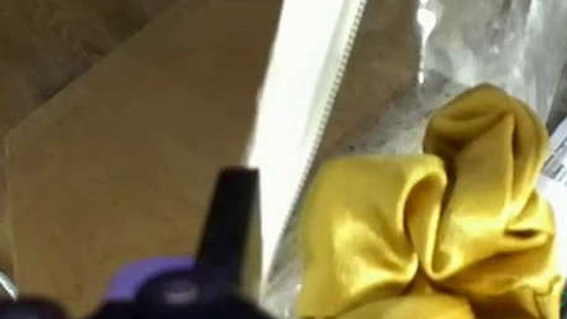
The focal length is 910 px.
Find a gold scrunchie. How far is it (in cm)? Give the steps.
Location: (428, 228)
Edge pixels: (331, 160), (559, 304)
Size in the image = √((559 − 331)² + (304 − 160)²) = 270 px
Actual size ≈ 6.5 cm
Distance = focal length × actual size / size in the image = 910 × 6.5 / 270 = 21.9 cm
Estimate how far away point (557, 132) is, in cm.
30.3
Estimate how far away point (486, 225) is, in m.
0.202
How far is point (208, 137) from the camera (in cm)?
51.1
